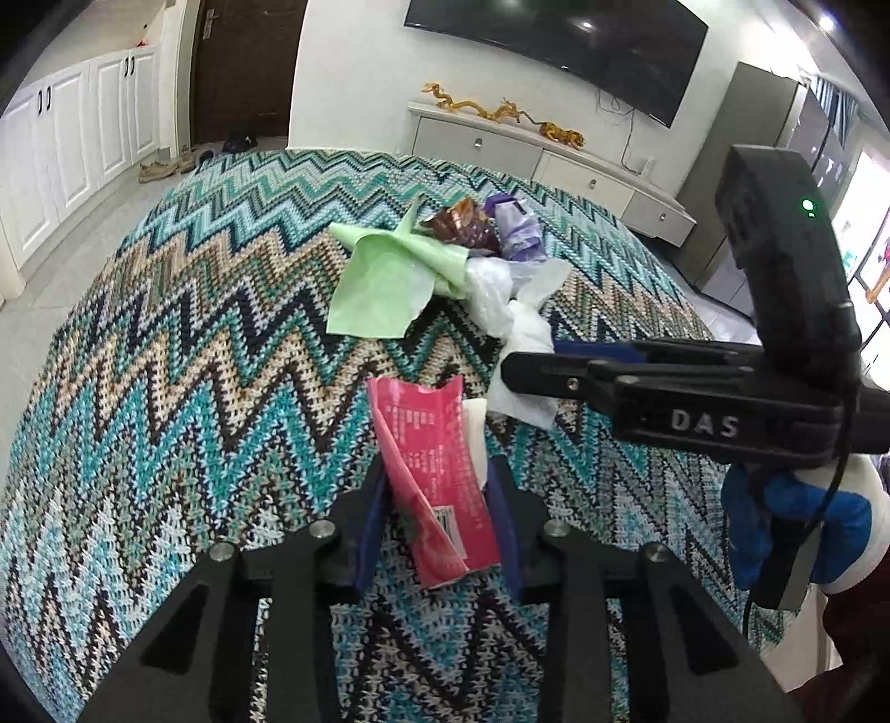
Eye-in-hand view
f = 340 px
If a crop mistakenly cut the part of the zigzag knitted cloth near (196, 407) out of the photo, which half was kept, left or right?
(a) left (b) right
b
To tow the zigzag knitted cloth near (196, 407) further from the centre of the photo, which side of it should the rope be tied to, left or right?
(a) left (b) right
a
